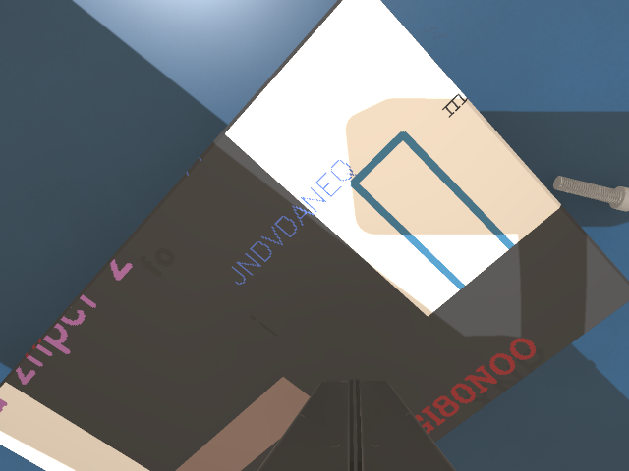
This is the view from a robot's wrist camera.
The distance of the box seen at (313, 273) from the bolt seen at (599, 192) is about 79 mm.
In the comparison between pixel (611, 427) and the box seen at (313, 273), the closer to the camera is the box seen at (313, 273).
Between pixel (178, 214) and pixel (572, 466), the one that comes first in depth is pixel (178, 214).
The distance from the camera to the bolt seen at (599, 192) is 121 mm.
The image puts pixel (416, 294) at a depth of 117 mm.
